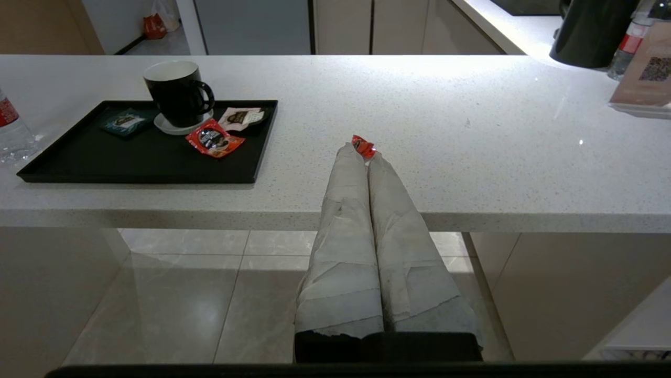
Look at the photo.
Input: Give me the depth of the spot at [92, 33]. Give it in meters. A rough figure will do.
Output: 2.80
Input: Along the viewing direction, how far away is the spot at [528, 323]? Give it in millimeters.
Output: 1034
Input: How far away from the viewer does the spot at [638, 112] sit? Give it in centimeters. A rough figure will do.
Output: 67
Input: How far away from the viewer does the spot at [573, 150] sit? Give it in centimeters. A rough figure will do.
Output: 57
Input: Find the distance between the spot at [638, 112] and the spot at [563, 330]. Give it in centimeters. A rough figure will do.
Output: 57
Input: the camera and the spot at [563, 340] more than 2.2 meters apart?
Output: no
